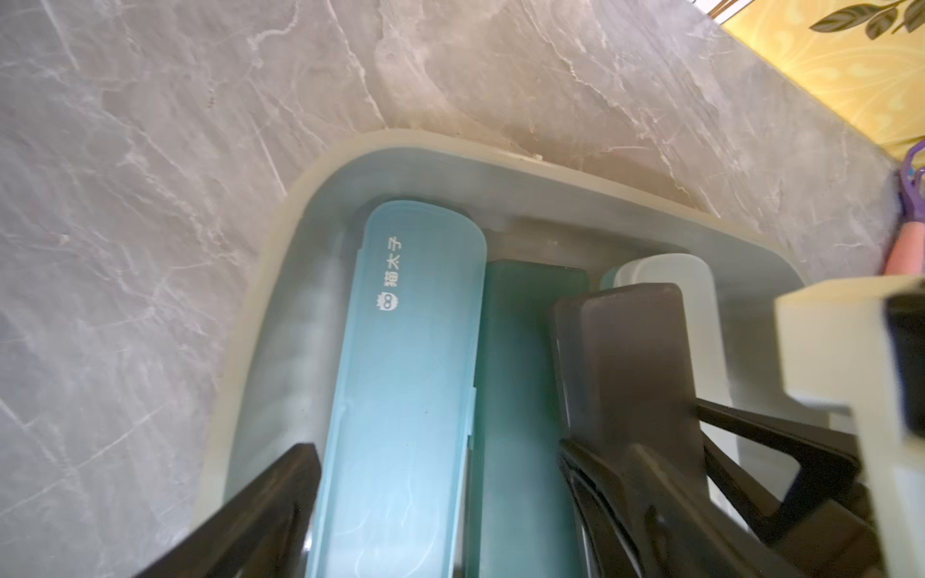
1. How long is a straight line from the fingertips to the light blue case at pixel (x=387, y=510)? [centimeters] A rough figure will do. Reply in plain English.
Right now, the light blue case at pixel (x=387, y=510) is 10 cm from the gripper tips.
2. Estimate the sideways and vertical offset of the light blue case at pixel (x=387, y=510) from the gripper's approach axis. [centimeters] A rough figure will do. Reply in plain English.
The alignment correction needed for the light blue case at pixel (x=387, y=510) in the end effector's frame is 4 cm left and 9 cm down.
